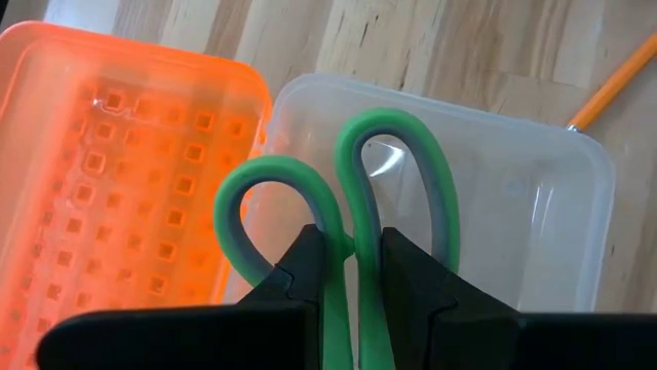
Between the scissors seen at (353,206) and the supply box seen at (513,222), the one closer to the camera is the scissors.
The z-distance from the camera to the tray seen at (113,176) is 17 cm.
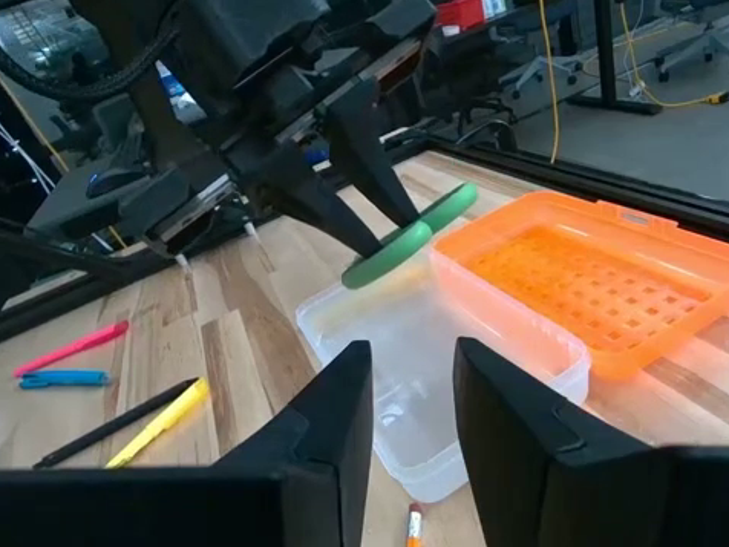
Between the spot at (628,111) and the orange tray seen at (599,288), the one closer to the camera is the orange tray seen at (599,288).
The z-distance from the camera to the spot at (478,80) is 370 cm.
